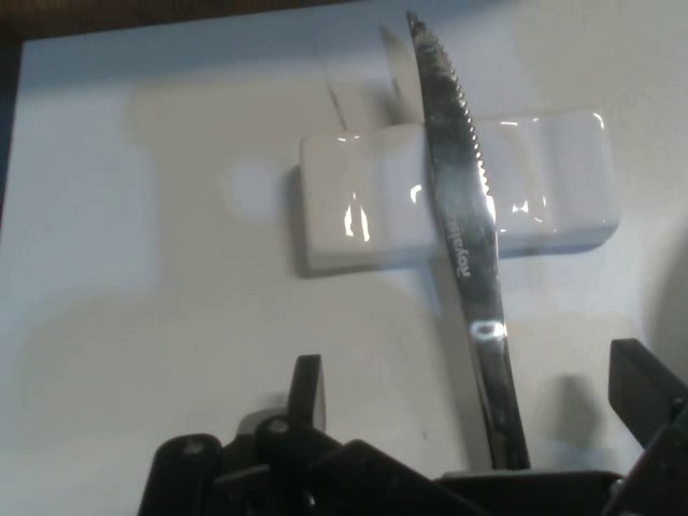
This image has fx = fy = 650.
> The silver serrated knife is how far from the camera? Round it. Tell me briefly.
It's about 21 centimeters away.
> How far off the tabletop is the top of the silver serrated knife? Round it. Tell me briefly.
Its top is 3 centimeters up.
